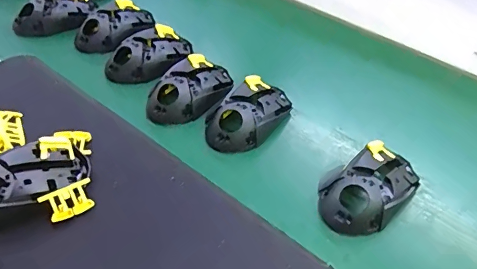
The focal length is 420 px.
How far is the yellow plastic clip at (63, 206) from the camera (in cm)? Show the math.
Edge pixels: (37, 201), (90, 179)
True size ≈ 5.1 cm
Apparent size = √((90 − 37)² + (201 − 179)²) = 57 px
Distance = focal length × true size ÷ apparent size = 420 × 5.1 ÷ 57 = 37.6 cm
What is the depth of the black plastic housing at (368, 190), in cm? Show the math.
Edge pixels: (324, 221), (410, 164)
True size ≈ 10.0 cm
Apparent size = √((410 − 324)² + (221 − 164)²) = 103 px
Distance = focal length × true size ÷ apparent size = 420 × 10.0 ÷ 103 = 40.8 cm
